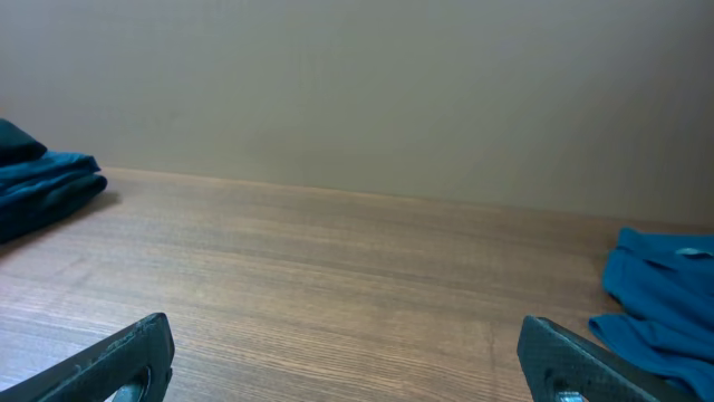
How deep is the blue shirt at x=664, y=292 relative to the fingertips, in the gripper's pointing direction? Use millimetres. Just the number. 229
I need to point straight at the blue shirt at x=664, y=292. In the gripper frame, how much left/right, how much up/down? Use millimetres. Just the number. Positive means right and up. [320, -170]
